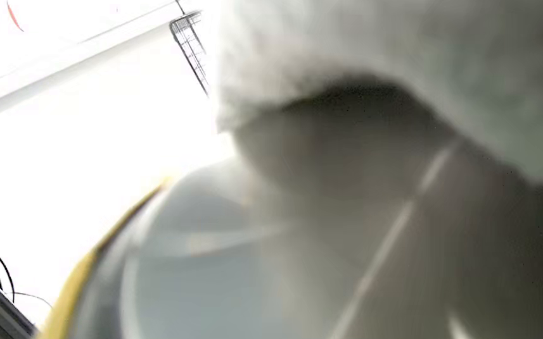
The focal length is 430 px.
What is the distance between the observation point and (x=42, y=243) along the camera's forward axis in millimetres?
740

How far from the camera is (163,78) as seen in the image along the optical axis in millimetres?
669

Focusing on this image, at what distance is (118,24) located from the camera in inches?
24.39

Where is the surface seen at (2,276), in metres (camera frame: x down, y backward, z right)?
(0.141, -0.752, -0.360)

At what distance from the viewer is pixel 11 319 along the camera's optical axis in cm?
74.9

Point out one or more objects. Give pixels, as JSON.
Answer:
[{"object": "grey lid", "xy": [204, 329]}]

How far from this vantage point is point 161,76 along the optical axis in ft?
2.193

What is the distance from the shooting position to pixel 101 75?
66.5 cm

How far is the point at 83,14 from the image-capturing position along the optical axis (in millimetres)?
635

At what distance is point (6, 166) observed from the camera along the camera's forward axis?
70.0cm
